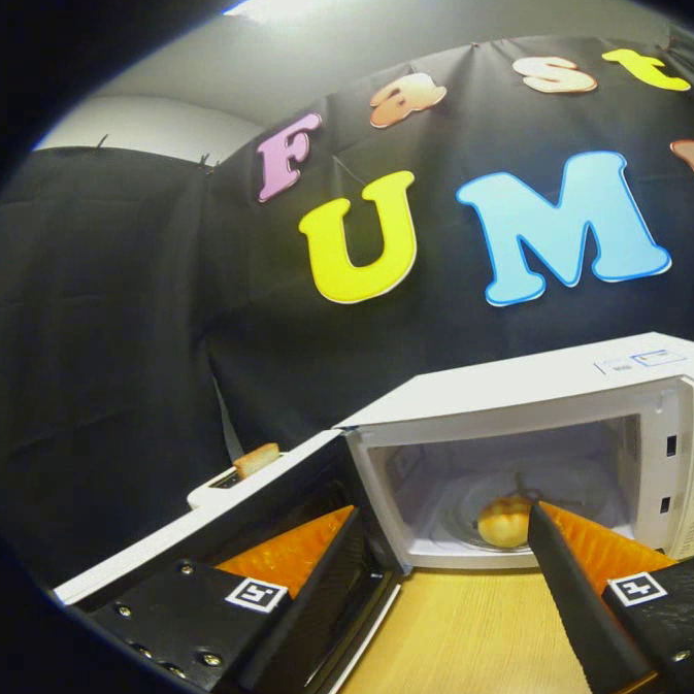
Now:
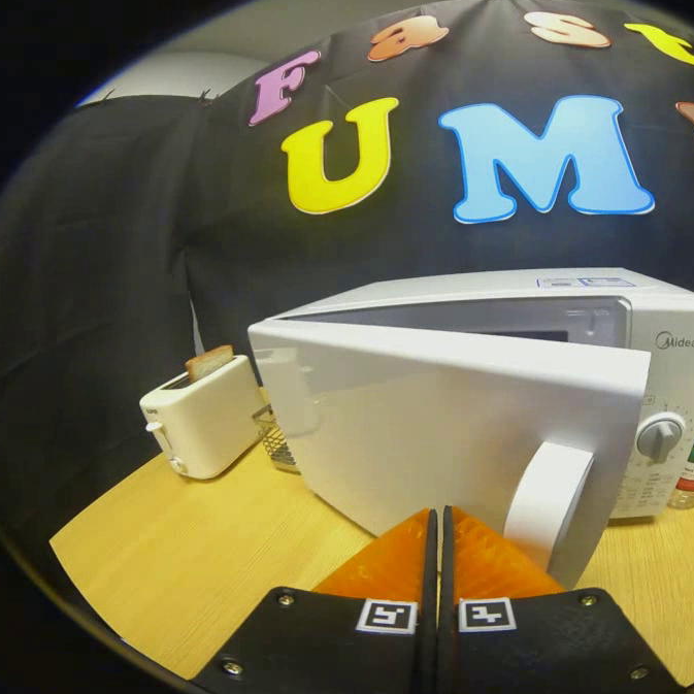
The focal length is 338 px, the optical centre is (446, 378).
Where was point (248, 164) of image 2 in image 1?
[265, 245]
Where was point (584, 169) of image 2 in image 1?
[602, 235]
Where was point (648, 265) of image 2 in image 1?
[674, 322]
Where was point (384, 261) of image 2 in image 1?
[421, 346]
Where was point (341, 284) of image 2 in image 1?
[384, 376]
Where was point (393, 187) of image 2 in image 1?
[420, 270]
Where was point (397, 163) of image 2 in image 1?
[422, 245]
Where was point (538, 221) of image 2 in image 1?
[568, 295]
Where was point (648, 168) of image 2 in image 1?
[658, 222]
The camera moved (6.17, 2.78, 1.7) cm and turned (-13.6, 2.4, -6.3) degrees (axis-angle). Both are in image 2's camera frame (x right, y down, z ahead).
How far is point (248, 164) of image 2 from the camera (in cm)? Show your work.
Match in image 1: (265, 245)
Lens distortion: too large to triangulate
Estimated depth ≈ 59.3 cm
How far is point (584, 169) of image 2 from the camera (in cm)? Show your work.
Match in image 1: (602, 235)
Lens distortion: too large to triangulate
Estimated depth ≈ 41.1 cm
